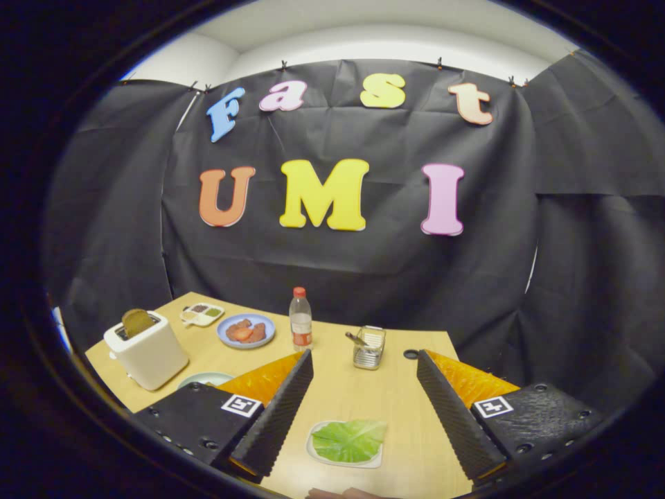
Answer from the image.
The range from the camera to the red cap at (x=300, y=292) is 561 mm.
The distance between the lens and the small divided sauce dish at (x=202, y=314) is 729 mm.
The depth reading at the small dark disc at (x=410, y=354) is 545 mm.
